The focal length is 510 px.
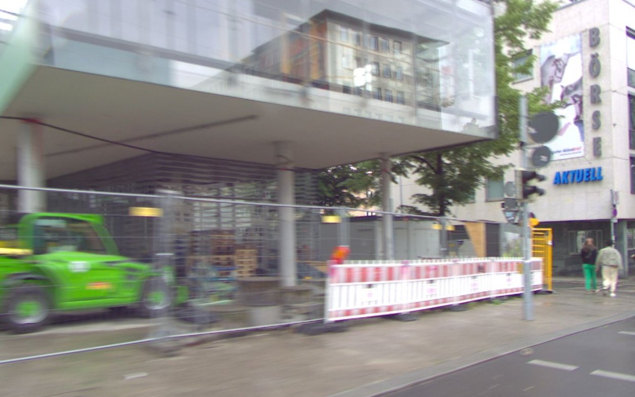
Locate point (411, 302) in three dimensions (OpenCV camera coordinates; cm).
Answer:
(181, 197, 1016)

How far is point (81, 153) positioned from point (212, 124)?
621cm

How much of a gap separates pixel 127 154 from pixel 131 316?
8838 mm

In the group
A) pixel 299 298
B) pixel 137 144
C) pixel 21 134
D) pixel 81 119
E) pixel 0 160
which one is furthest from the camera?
pixel 0 160

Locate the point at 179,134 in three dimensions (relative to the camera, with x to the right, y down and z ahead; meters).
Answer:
(-3.87, -1.72, 14.09)

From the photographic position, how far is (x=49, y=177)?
21.8 meters

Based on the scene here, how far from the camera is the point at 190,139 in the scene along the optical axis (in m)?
14.7

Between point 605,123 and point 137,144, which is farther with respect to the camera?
point 605,123

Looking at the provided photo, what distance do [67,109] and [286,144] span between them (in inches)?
256

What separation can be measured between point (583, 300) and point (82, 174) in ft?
63.6

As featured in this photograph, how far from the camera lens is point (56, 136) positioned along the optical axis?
44.0ft

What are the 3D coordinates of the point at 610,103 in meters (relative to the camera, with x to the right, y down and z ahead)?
(13.91, -4.32, 26.80)

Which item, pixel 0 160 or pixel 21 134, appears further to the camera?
pixel 0 160

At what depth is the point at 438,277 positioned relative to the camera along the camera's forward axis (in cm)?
1104

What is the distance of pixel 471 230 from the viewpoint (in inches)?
563

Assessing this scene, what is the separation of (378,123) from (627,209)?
734 inches

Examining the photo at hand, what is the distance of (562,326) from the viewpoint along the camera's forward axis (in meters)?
9.41

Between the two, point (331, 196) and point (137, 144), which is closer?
point (137, 144)

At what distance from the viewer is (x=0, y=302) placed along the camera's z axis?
7.33 meters

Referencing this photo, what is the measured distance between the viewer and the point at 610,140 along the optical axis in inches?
1052

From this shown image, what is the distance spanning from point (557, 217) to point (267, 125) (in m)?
20.4

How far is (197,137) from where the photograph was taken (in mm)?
14562

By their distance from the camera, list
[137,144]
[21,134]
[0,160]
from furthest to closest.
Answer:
[0,160] → [137,144] → [21,134]
